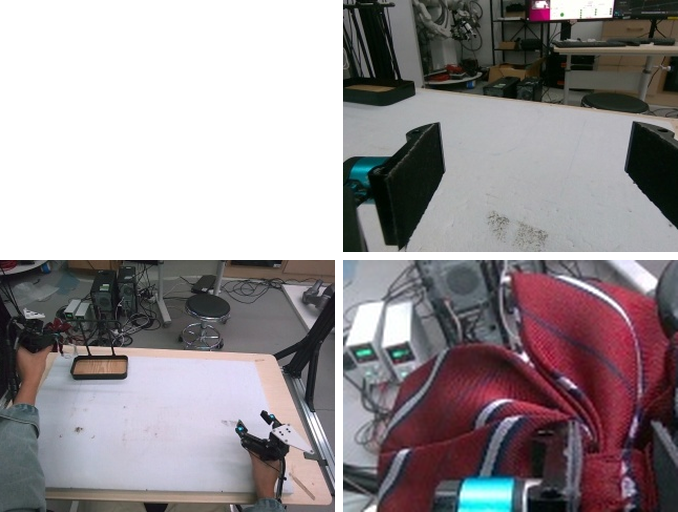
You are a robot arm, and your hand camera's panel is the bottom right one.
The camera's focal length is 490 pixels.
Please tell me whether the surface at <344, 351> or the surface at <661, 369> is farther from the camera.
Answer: The surface at <344, 351>
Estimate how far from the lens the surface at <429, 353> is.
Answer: 1.55 metres
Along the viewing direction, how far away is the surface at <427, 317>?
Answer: 1.61 metres
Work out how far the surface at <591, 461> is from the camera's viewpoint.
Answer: 0.10 metres
